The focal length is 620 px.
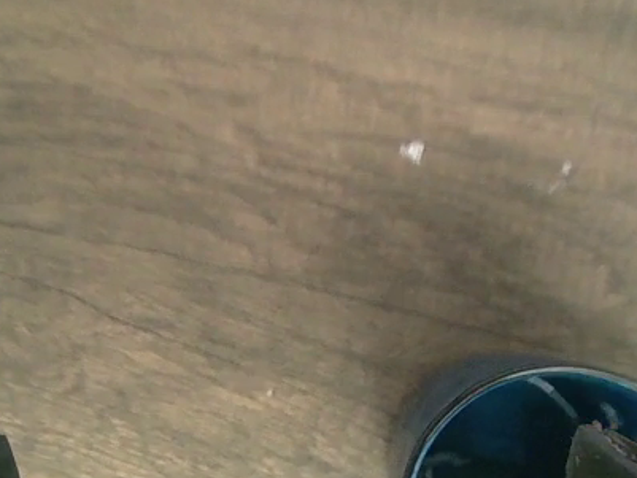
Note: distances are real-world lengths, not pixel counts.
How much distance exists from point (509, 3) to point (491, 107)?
0.047 m

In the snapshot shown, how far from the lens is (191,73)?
275 millimetres

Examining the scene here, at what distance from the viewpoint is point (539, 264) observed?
25.9cm

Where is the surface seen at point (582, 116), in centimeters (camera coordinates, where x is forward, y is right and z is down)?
(26.6, 11.0, -5.1)

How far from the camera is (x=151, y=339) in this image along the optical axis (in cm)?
26.1

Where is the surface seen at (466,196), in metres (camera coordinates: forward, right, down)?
(0.264, 0.061, -0.018)

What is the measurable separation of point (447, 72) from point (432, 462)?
0.162m

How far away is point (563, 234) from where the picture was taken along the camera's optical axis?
0.260m

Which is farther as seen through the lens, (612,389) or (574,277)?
(574,277)

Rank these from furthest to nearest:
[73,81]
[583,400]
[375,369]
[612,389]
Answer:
[73,81] → [375,369] → [583,400] → [612,389]

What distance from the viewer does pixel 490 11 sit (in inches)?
10.75

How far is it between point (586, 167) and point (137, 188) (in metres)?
0.191

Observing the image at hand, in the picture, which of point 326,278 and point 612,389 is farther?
point 326,278

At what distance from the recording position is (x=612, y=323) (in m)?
0.255

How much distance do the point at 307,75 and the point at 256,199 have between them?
5.9 cm

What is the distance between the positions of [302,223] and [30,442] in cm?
14.9

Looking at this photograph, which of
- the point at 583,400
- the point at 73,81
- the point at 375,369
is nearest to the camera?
the point at 583,400

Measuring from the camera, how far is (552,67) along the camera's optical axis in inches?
10.58

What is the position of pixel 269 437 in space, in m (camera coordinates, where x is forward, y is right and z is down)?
(0.255, -0.020, 0.082)

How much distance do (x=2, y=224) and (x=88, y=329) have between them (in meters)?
0.062

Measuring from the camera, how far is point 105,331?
26.2cm

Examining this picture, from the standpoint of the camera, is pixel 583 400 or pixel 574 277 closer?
pixel 583 400

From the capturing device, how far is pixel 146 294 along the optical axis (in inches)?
10.39
